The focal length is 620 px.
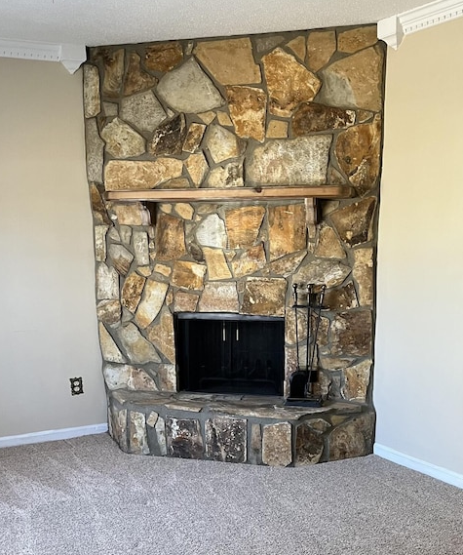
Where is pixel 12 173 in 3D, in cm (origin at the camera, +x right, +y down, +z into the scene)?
(-125, -59, 359)

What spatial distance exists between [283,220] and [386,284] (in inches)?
26.1

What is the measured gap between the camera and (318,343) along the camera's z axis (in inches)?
138

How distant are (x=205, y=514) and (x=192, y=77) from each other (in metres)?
2.31

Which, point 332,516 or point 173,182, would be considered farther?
point 173,182

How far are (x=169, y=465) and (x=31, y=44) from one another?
2.43 m

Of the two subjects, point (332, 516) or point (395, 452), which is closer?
point (332, 516)

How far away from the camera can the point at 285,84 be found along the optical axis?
3402 millimetres

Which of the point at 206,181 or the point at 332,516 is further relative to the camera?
the point at 206,181

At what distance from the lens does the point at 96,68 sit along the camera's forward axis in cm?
365

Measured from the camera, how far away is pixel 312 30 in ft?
11.0

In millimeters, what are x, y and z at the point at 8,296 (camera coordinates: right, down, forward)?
(-1301, 109, 3629)

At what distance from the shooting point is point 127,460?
3.41 metres

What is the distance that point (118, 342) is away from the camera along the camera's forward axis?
3795mm

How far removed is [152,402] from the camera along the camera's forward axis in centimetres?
354

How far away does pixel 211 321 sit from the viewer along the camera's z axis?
3.73 metres

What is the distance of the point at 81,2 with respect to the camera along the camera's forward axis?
9.47ft

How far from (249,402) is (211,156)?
4.62 feet

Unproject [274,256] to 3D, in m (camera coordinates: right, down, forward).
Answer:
(0.24, -0.12, 3.49)

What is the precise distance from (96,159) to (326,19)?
1505 mm

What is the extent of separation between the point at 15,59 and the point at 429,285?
2.58m
